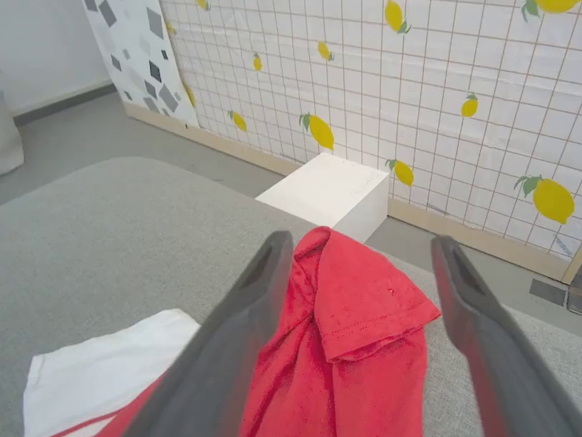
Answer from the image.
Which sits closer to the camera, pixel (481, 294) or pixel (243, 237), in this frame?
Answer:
pixel (481, 294)
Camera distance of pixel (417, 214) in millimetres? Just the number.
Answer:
894
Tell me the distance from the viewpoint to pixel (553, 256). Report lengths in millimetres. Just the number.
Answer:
695
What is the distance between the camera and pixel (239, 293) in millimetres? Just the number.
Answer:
85
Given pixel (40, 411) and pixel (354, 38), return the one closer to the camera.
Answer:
pixel (40, 411)
